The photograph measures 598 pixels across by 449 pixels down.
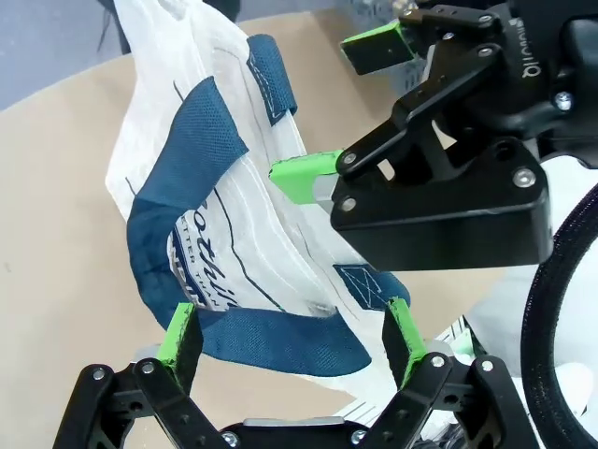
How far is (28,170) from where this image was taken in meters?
0.318

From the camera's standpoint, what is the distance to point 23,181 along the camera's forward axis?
31.5cm

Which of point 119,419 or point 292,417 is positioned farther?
point 292,417

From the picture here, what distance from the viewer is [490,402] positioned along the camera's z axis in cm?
7.7

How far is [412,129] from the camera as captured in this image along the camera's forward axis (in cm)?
9.4

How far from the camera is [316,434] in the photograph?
0.074 metres

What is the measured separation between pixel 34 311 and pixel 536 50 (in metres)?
0.500

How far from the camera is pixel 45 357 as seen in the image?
1.062 feet

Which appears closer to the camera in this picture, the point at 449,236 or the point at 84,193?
the point at 449,236

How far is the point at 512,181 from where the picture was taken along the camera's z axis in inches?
2.86

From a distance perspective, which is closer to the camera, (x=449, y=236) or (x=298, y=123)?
(x=449, y=236)

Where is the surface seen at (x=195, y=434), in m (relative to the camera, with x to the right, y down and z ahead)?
(-0.025, 0.049, 0.068)

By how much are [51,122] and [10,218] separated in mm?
131

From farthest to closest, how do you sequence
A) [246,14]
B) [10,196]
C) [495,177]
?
[246,14] → [10,196] → [495,177]

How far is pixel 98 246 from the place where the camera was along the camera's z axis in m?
0.357

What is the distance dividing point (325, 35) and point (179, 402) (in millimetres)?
528

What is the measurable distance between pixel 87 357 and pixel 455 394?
42.2cm

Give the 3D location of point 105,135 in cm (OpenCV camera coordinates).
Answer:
(-23.7, -11.5, 35.7)

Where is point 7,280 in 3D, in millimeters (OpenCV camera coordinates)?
(-364, 64, 307)

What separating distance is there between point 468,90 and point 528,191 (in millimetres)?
41

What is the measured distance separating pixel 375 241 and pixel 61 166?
40.1 centimetres

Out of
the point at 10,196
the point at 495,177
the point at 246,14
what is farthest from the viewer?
the point at 246,14

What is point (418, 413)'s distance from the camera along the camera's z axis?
0.074 metres
